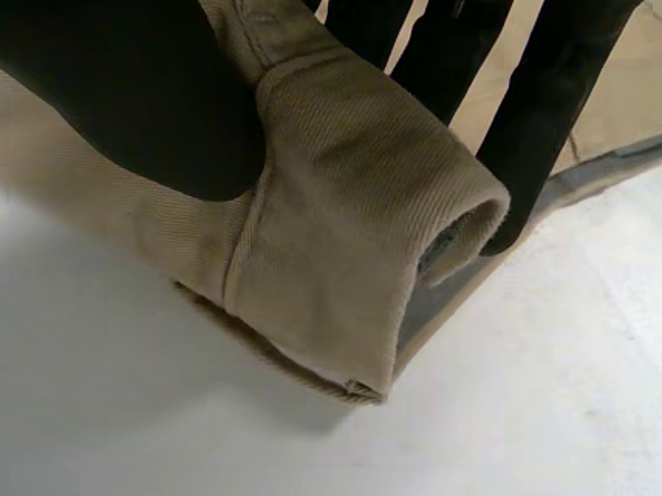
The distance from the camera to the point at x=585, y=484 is 19 centimeters.
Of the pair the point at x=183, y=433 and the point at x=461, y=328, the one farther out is the point at x=461, y=328.
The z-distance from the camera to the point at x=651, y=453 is 22 centimeters.
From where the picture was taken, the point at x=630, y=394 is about 22 centimeters away.
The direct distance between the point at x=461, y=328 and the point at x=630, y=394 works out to 8 centimeters.
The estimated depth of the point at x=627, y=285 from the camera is 25 centimeters.
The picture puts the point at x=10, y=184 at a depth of 14 centimeters.
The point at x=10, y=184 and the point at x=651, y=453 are 22 centimeters apart.
